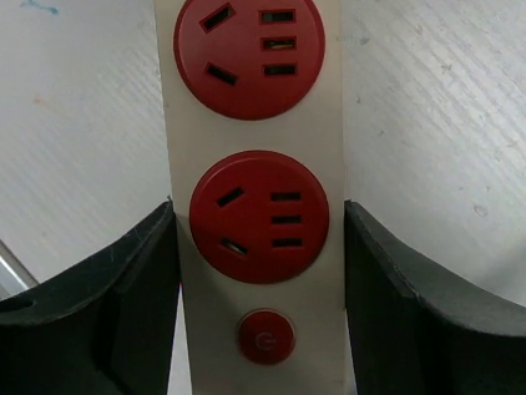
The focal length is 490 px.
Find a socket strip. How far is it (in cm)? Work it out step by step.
Pixel: (299, 390)
Opposite edges: (167, 138), (342, 136)
Size in the image = sqrt((342 - 167)^2 + (138 - 136)^2) = 175 px
True size: about 4.4 cm
Distance from the camera = focal length * true size / size in the image = 490 * 4.4 / 175 = 12.3 cm
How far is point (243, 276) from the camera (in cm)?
12.8
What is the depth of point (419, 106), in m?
0.168
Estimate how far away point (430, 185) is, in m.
0.170
